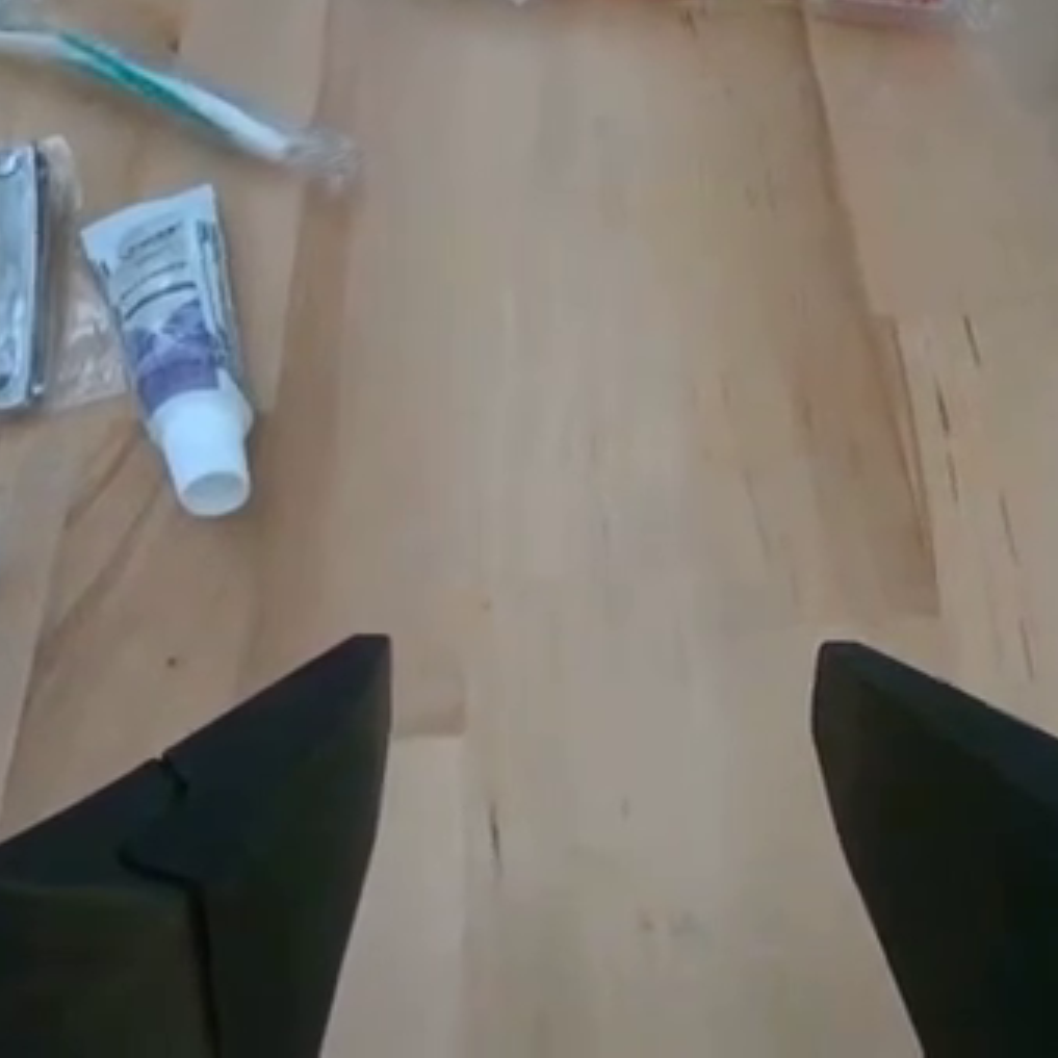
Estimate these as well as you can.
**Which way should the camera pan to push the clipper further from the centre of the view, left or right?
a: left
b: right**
b

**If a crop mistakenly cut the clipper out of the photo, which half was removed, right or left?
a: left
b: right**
a

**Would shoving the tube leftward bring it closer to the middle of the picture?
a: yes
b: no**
b

